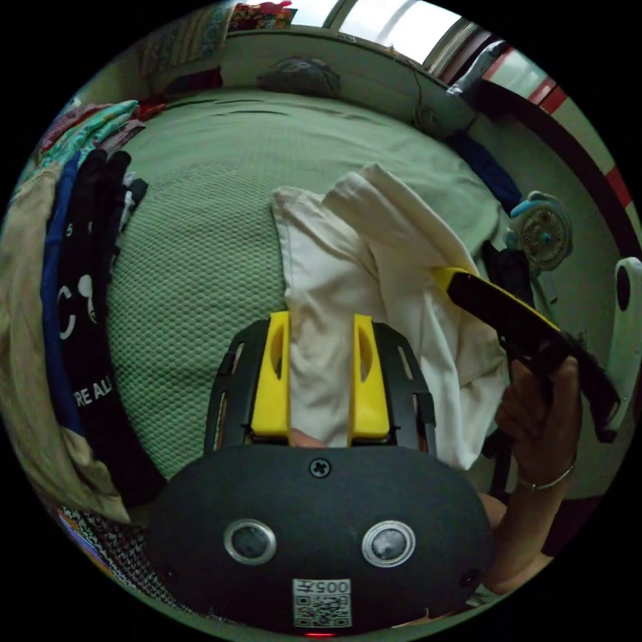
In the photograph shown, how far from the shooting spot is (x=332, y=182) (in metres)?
0.241

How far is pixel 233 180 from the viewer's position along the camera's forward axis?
193 mm

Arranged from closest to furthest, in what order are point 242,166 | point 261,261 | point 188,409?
point 188,409
point 261,261
point 242,166

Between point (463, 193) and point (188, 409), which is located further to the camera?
point (463, 193)

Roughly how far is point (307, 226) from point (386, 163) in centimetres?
32.4

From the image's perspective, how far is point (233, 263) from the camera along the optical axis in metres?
0.169

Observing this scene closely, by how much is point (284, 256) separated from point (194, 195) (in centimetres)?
16.2

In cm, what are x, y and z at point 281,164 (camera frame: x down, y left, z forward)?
(-25.6, 6.8, 22.6)

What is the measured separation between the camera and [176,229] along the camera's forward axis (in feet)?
0.513

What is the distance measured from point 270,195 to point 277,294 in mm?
142

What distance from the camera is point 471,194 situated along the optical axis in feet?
1.479

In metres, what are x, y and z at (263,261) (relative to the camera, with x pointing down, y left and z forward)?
(-0.068, 0.062, 0.182)

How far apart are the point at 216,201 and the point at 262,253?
0.338ft

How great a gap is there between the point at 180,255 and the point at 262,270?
9.2 centimetres

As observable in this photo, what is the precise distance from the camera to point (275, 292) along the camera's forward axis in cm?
17.6

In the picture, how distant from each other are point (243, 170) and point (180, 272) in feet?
0.608

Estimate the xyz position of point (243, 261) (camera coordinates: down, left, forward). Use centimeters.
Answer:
(-6.6, 8.2, 17.4)

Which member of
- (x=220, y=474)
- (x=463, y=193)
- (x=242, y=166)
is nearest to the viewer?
(x=220, y=474)

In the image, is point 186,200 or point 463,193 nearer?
point 186,200

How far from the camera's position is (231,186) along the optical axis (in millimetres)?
190

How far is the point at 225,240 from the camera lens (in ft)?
0.562

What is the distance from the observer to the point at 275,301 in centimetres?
17.4

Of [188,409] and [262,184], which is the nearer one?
[188,409]
